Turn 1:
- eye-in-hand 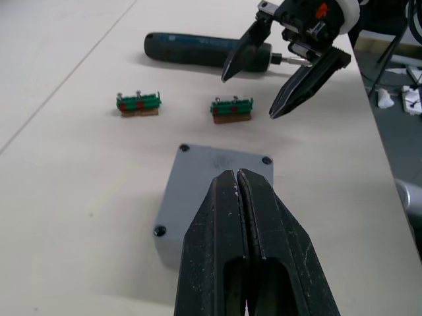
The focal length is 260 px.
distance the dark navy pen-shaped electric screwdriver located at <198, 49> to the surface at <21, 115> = 22.2 cm
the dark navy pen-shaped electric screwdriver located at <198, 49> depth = 34.1 cm
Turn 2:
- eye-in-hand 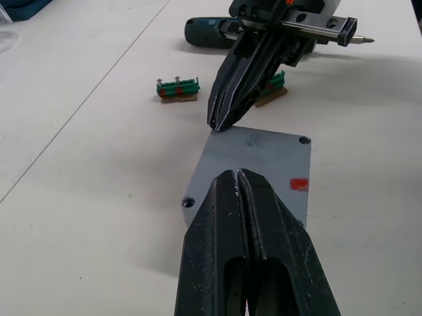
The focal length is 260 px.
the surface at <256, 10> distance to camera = 16.5 cm
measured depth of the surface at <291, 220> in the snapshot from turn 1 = 6.7 cm
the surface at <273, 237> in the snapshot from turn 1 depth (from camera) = 6.1 cm
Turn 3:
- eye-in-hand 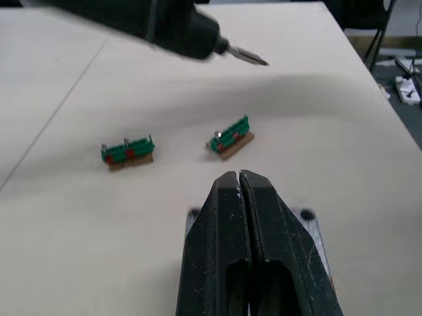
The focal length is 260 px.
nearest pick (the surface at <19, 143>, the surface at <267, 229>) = The surface at <267, 229>
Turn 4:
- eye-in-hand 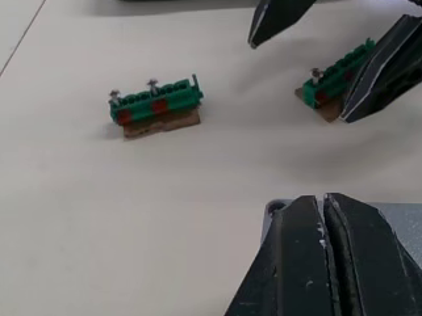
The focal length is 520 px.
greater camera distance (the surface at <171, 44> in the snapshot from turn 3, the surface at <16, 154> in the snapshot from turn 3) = The surface at <16, 154> in the snapshot from turn 3
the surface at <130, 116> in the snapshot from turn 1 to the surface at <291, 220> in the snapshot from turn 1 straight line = 25.9 cm
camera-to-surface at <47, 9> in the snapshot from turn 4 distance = 37.6 cm
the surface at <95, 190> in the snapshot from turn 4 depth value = 26.7 cm
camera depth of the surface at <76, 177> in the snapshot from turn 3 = 24.5 cm
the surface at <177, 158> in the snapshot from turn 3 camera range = 25.5 cm
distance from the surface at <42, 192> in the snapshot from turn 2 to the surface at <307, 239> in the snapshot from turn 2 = 25.3 cm
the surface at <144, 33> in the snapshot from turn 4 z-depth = 34.1 cm
